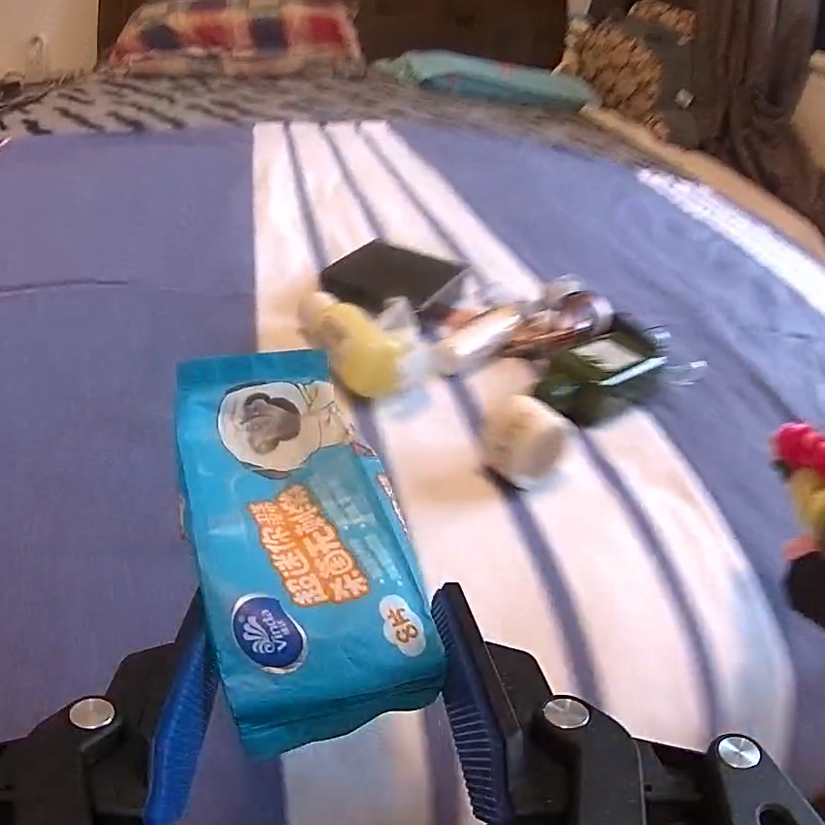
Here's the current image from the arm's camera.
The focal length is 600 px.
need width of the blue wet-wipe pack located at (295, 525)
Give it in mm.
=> About 43 millimetres
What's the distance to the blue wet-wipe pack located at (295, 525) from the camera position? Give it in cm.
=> About 12.3 centimetres
